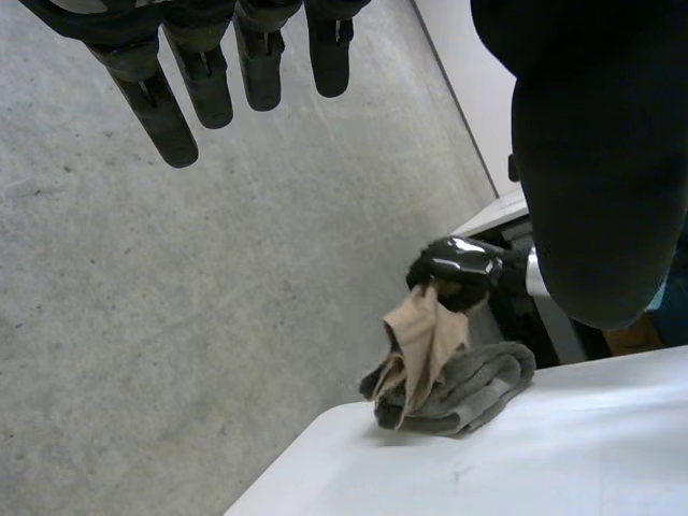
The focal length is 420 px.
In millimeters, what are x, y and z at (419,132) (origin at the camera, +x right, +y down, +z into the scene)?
(338, -583, 1905)

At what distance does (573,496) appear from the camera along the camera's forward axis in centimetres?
39.6

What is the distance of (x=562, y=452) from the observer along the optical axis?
1.500ft

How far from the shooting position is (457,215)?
1.94 m

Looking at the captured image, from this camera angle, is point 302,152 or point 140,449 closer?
point 140,449

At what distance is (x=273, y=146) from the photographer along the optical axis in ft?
3.48

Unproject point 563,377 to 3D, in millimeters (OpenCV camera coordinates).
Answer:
(310, 165, 594)

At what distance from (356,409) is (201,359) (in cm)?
31.2

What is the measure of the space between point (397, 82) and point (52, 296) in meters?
1.69

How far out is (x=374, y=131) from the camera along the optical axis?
153.2 centimetres

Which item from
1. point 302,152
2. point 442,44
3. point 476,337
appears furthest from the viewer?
point 442,44

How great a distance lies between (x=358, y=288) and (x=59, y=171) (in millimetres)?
725

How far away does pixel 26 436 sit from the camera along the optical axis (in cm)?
51.0

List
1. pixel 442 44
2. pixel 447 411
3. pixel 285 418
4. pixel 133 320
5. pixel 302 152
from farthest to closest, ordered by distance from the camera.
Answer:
pixel 442 44 > pixel 302 152 > pixel 285 418 > pixel 133 320 > pixel 447 411

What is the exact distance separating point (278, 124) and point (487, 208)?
150.5 centimetres

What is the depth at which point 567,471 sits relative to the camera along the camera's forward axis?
427mm

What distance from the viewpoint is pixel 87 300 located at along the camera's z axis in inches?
24.11

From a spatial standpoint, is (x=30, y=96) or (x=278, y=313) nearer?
(x=30, y=96)

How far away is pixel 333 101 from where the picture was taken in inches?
53.79

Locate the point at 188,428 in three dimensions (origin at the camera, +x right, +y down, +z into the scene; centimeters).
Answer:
(-24.9, 26.5, 66.7)

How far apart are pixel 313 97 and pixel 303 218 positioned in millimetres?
451

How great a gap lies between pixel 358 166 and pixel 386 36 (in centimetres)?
99.6

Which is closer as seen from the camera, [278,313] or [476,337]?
[278,313]
